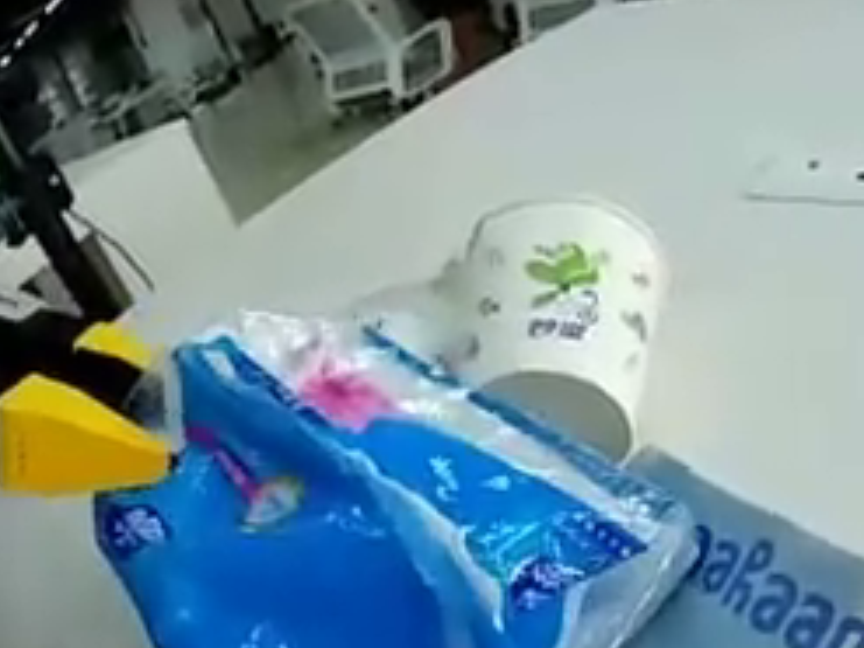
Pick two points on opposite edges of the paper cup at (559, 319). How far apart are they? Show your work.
Physical size ~ 6.0 cm
Endpoints: (464, 301), (653, 338)
Size in the image = sqrt((653 - 464)**2 + (338 - 301)**2) = 193 px
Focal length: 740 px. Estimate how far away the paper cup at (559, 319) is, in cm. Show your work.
Distance = focal length * physical size / size in the image = 740 * 6.0 / 193 = 23.0 cm
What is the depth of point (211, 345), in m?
0.187
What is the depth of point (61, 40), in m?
4.232
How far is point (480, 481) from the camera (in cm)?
15.7
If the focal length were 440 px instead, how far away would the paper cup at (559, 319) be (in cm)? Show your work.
Distance = focal length * physical size / size in the image = 440 * 6.0 / 193 = 13.7 cm
